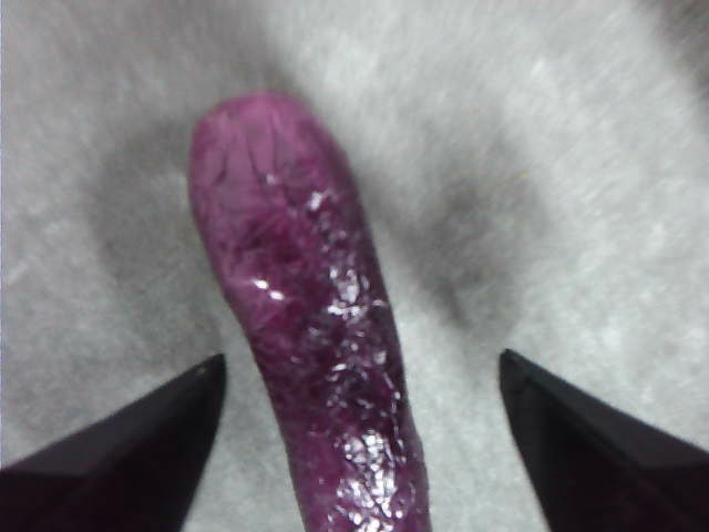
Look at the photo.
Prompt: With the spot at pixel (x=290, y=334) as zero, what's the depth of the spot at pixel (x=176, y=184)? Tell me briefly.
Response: 3.4cm, approximately.

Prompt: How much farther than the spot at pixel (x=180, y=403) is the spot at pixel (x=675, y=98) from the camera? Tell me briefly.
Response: 6.6cm farther.

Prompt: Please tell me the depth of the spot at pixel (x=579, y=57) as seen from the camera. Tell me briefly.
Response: Close to 16.6cm.

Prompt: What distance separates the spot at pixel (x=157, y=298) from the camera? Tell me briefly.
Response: Looks like 15.4cm.

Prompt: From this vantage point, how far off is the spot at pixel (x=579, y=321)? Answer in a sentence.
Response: I'd say 16.9cm.

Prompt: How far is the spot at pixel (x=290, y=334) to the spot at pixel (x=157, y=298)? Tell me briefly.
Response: Just about 5.7cm.

